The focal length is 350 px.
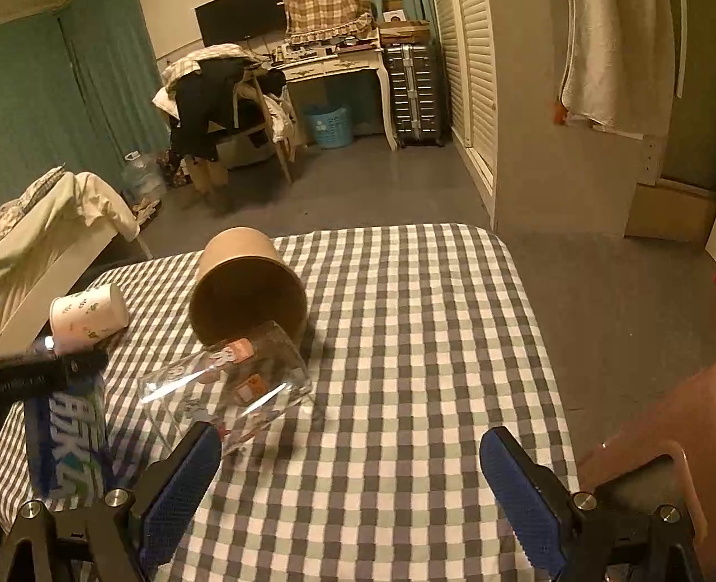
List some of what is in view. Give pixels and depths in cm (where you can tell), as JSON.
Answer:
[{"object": "clear printed glass", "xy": [229, 392]}, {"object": "bed", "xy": [33, 247]}, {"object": "checked tablecloth", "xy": [408, 403], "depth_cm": 21.3}]

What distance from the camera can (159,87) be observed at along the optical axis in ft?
7.848

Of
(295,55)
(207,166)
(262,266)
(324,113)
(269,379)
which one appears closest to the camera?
(269,379)

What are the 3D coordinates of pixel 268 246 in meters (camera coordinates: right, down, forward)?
(-0.068, -0.035, 0.256)

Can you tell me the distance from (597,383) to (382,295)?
2.520 ft

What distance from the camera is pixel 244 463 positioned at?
0.193 m

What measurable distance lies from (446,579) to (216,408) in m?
0.154

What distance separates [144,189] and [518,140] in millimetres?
2578

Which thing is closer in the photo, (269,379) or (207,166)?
(269,379)

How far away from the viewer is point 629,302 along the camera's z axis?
0.890 meters

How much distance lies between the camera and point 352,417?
0.211m

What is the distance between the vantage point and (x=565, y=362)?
78.8 centimetres

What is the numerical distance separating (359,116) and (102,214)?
189.3cm

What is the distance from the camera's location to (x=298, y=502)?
0.555ft

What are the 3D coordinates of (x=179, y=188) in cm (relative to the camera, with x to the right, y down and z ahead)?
(-144.9, -88.1, 247.9)

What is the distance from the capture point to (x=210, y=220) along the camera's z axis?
179.3cm

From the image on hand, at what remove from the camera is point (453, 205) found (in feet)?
4.876

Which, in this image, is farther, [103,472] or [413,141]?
[413,141]
